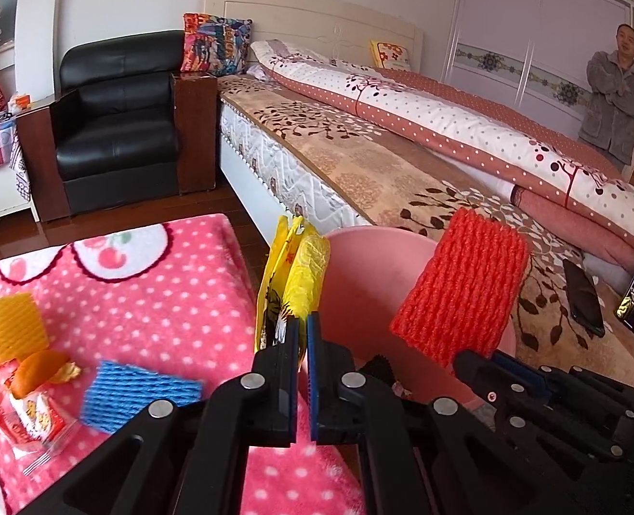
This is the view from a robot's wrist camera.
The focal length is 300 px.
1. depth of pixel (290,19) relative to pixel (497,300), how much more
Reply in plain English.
48.8 inches farther.
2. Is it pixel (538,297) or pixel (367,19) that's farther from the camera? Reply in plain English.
Pixel (367,19) is further.
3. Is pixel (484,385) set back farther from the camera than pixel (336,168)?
no
